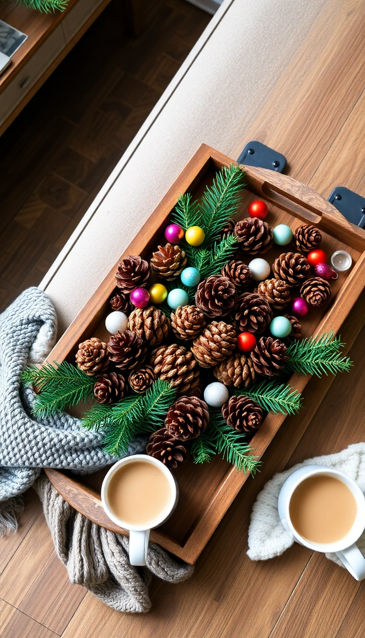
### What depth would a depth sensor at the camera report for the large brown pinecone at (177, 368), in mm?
805 mm.

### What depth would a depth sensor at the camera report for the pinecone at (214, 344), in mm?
797 mm.

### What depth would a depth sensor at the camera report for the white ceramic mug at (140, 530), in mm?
760 mm.

